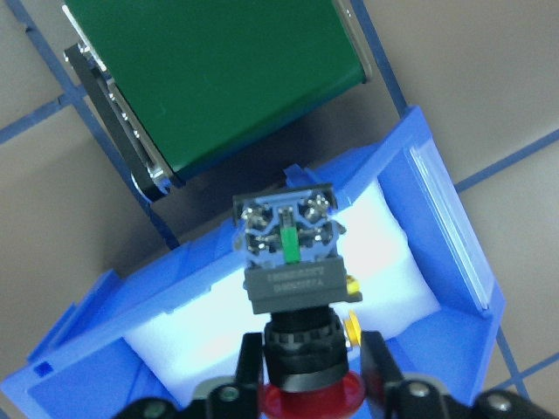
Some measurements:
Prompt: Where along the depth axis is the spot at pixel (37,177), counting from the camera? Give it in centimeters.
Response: 34.3 cm.

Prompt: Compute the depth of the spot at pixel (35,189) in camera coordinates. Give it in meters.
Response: 0.345 m.

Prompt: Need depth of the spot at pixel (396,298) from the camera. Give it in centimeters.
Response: 37.2 cm.

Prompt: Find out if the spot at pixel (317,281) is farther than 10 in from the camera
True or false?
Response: False.

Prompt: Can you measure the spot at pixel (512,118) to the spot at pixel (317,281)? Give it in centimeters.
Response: 32.4 cm.

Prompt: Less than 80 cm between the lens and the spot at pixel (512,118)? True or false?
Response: True.

